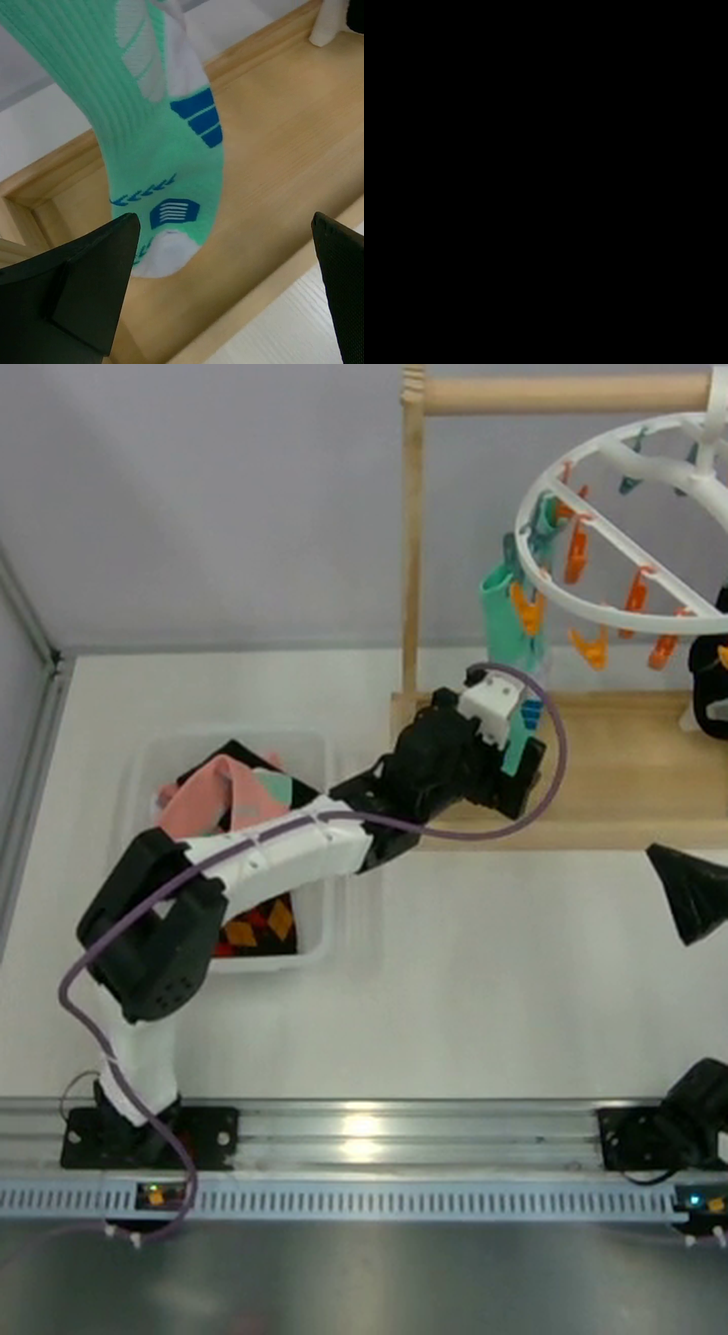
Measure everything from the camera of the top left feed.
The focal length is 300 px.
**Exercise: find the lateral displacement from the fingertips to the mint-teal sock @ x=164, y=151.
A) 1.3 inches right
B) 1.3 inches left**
B

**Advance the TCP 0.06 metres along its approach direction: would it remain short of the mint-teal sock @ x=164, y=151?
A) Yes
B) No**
B

